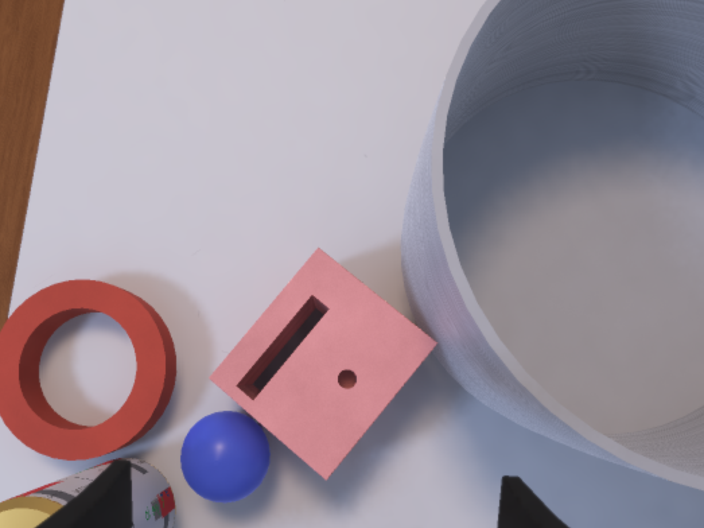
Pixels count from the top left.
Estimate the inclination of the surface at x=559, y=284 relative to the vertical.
90 degrees

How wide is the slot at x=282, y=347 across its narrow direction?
1.2 cm

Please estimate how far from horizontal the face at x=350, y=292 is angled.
0 degrees

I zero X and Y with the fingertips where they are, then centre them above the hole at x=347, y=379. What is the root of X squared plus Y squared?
3.5 cm

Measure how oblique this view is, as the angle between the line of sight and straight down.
12 degrees

